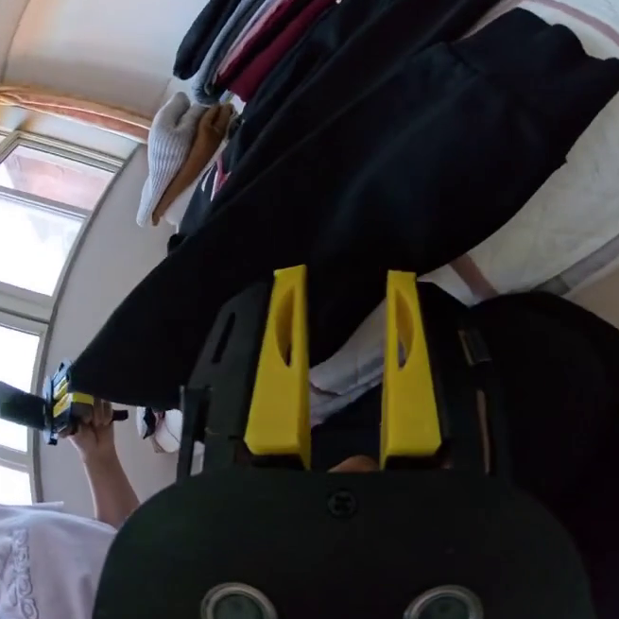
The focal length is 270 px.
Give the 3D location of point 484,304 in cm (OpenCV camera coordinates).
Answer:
(9.7, -0.3, 12.7)

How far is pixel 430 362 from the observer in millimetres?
73

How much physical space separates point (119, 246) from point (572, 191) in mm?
1393

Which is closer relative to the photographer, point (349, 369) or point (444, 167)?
point (444, 167)

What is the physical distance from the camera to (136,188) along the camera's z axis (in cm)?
120.6

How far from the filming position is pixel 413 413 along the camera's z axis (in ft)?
0.21

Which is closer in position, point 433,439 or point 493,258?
point 433,439

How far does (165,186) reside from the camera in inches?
20.07

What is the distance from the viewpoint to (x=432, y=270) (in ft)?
0.41

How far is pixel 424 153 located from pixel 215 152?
0.51m

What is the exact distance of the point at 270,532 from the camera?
4.2 centimetres

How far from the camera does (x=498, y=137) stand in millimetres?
78

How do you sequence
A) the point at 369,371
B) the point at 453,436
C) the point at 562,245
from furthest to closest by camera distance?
the point at 369,371 → the point at 562,245 → the point at 453,436

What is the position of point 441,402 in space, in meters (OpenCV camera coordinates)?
(0.036, 0.026, 0.064)

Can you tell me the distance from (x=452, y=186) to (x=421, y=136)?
30 millimetres

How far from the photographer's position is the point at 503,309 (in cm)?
11.8

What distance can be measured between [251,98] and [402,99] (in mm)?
412

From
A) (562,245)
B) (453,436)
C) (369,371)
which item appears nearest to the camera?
(453,436)

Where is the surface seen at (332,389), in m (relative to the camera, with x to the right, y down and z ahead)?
(0.018, 0.066, 0.214)

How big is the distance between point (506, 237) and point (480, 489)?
4.34 inches

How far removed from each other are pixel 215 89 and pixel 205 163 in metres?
0.16

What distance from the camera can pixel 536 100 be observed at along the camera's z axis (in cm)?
6.1

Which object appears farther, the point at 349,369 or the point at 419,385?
the point at 349,369
